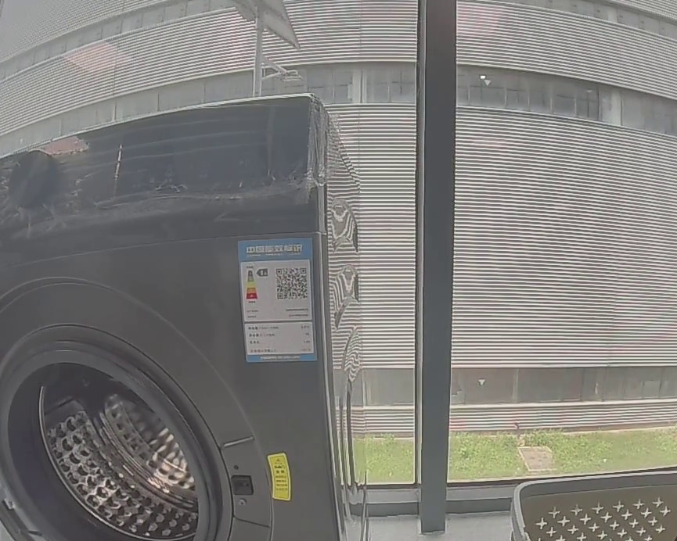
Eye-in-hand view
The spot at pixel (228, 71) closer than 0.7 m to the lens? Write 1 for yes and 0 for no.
0
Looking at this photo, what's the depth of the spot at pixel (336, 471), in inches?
15.0 in
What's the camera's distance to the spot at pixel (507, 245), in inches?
38.3 in
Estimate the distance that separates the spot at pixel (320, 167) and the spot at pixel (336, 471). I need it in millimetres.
292 mm
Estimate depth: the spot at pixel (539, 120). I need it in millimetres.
948 mm
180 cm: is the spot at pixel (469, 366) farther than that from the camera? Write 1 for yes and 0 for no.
0
